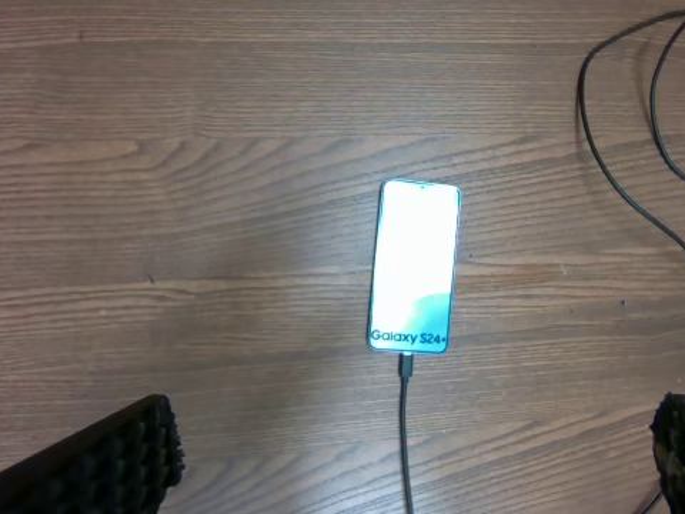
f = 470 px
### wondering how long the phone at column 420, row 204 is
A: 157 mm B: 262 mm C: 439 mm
A

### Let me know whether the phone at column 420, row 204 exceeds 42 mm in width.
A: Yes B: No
A

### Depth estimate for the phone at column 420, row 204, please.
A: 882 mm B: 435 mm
B

